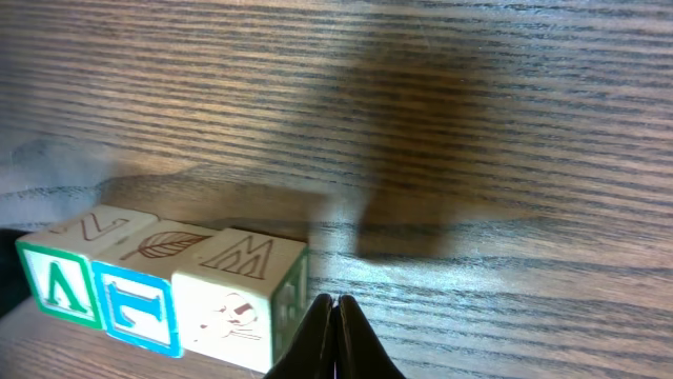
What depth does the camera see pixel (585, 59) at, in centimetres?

8 centimetres or so.

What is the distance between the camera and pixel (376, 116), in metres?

0.09 metres, roughly.

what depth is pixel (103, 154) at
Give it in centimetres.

About 13 centimetres from the camera.

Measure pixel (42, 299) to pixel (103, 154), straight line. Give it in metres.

Best guess: 0.05 metres.

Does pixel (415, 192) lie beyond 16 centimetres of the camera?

no

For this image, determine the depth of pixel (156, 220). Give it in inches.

Estimated at 5 inches.

